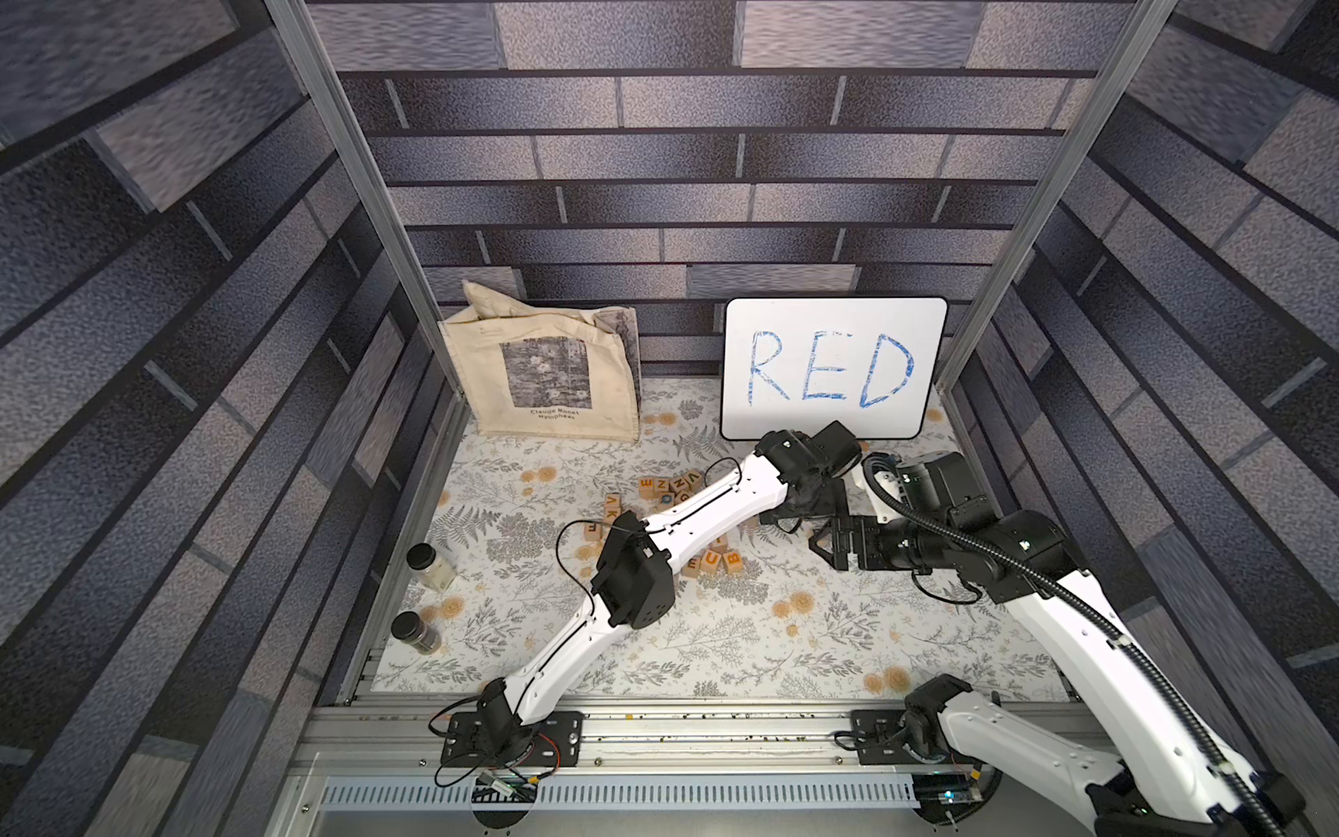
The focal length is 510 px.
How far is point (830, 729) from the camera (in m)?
0.767
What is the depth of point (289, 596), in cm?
72.4
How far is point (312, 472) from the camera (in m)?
0.771
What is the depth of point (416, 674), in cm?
81.4
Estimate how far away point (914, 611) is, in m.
0.883
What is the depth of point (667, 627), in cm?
86.3
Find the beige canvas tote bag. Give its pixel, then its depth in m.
(521, 367), 1.008 m
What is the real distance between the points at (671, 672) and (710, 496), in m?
0.382
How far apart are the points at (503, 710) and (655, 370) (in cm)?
81.3
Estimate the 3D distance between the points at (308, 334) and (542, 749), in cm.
70.8
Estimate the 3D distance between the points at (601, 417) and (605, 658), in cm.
47.7
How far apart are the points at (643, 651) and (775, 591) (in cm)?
25.4
